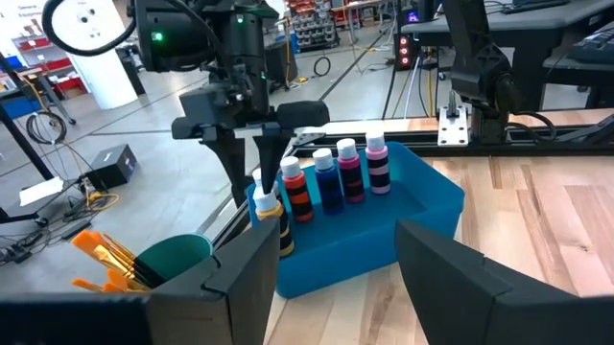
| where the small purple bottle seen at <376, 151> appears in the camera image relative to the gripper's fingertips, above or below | Above |
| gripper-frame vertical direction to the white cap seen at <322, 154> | Down |
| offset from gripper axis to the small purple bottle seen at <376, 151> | Right by 8.8 cm, down by 7.0 cm |
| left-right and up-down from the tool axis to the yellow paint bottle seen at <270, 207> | Left by 6.0 cm, down by 11.4 cm |
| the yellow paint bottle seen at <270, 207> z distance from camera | 38.7 cm |
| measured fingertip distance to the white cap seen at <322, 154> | 33.7 cm |
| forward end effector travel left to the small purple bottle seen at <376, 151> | 35.1 cm |
